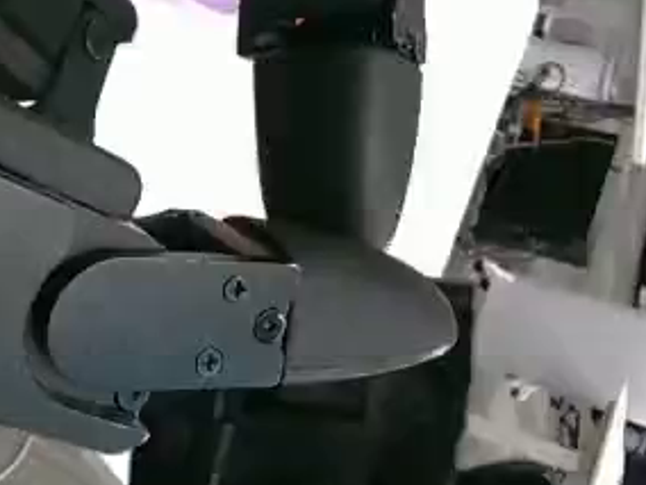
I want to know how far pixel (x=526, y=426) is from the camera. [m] Somewhere near 3.74 meters.
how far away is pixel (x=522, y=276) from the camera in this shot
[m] Pixel (x=522, y=276) sits about 3.86 meters away.
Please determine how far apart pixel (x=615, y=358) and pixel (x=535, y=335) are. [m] Somewhere around 0.32 meters.
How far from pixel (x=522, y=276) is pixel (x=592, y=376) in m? Roughly 0.49 meters in a straight line.
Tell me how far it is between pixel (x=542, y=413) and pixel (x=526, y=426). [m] I'd say 0.09 meters.
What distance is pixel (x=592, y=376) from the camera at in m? Its depth is about 3.66 meters.
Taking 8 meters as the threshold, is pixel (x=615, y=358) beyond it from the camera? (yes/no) No
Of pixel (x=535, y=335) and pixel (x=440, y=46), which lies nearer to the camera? Pixel (x=440, y=46) is closer to the camera.
